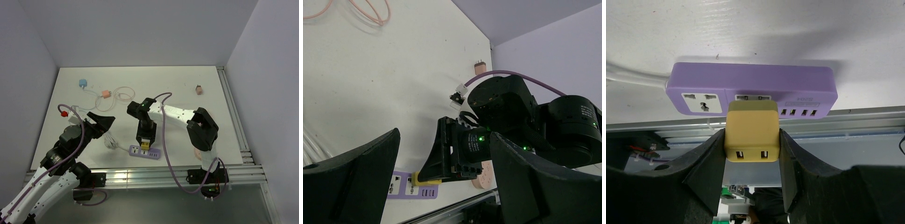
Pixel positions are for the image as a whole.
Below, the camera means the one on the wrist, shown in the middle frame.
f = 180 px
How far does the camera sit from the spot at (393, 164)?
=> About 0.137 m
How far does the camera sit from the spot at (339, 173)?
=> About 0.070 m
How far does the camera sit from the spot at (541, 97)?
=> About 0.805 m
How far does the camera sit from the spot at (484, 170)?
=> About 0.607 m
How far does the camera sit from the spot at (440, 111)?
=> About 0.523 m
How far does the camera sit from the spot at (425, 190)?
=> About 0.390 m
